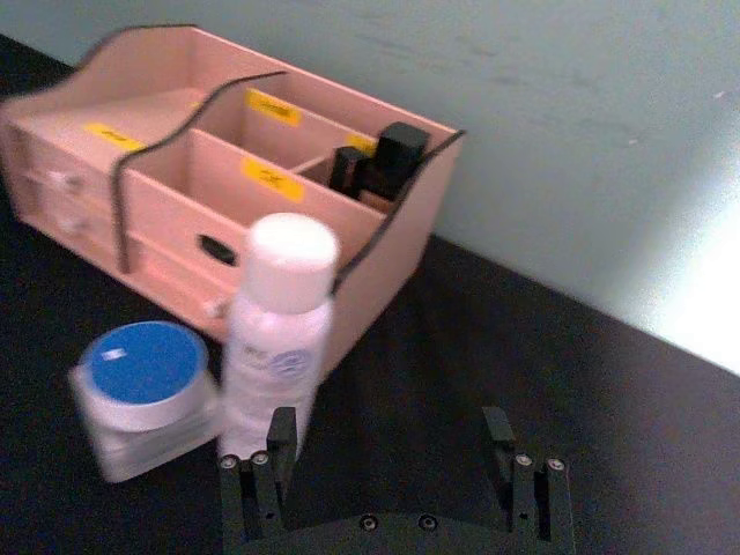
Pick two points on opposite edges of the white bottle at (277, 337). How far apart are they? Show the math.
True span ≈ 4.3 cm
Opposite edges: (227, 329), (327, 346)
Span in pixels = √((327 - 227)² + (346 - 329)²) = 101 px
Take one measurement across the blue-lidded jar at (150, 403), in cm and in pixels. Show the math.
True span ≈ 7.6 cm
Opposite edges: (123, 325), (170, 460)
Span in pixels = √((170 - 123)² + (460 - 325)²) = 143 px
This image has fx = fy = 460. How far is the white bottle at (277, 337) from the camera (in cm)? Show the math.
Distance = focal length · true span / span in pixels = 460 · 4.3 / 101 = 19.6 cm
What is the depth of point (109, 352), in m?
0.227
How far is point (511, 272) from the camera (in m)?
0.471
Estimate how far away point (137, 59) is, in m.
0.381
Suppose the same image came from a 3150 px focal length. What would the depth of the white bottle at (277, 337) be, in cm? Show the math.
Distance = focal length · true span / span in pixels = 3150 · 4.3 / 101 = 134.1 cm
